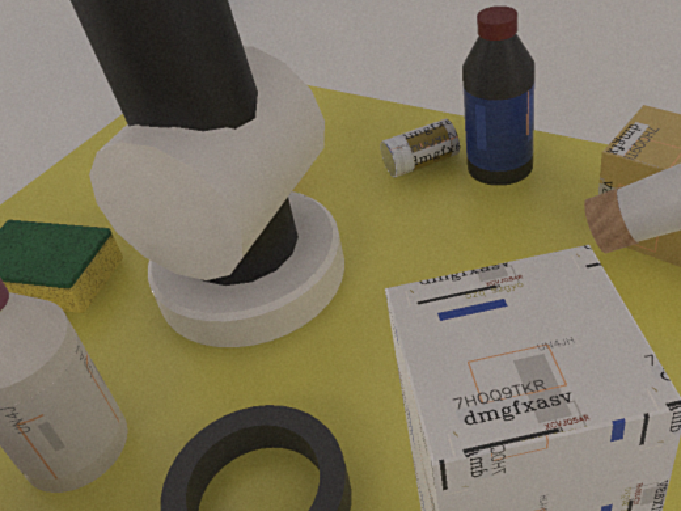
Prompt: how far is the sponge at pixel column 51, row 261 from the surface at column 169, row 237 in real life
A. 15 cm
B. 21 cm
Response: A

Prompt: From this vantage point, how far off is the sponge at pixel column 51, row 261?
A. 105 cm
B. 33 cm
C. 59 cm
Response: C

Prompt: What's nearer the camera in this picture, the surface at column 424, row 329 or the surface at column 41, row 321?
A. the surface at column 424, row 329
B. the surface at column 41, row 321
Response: A

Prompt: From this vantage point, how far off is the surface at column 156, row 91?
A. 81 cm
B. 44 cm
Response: B

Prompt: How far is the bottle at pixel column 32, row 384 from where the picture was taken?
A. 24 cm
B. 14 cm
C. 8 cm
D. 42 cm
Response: D

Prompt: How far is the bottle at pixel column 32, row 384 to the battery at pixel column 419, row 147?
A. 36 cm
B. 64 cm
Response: A

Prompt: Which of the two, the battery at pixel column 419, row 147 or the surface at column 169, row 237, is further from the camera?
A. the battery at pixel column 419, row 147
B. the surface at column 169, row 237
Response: A

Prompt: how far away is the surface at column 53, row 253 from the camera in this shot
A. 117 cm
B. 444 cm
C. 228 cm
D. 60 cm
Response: D

